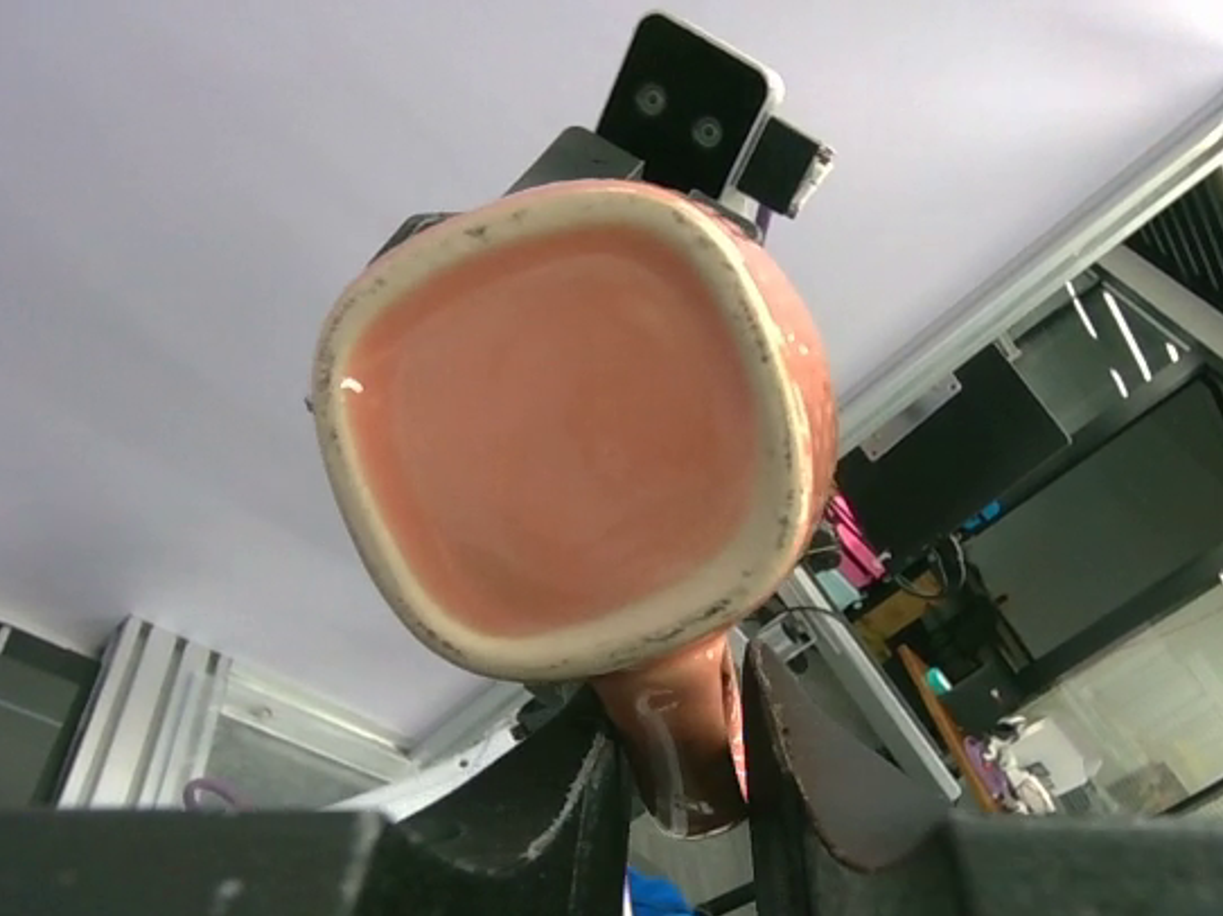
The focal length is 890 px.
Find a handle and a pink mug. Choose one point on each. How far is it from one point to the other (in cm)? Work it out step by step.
Handle: at (675, 711), depth ≈ 10.1 cm
Pink mug: at (576, 400), depth ≈ 8.2 cm
Offset in the image plane ≈ 3.3 cm
Depth offset = 10.1 - 8.2 = 1.9 cm
Straight-line distance = sqrt(offset in the image plane^2 + depth offset^2) = sqrt(3.3^2 + 1.9^2) = 3.8 cm
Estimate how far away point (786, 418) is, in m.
0.081
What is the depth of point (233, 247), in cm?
56.2
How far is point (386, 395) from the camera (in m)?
0.081
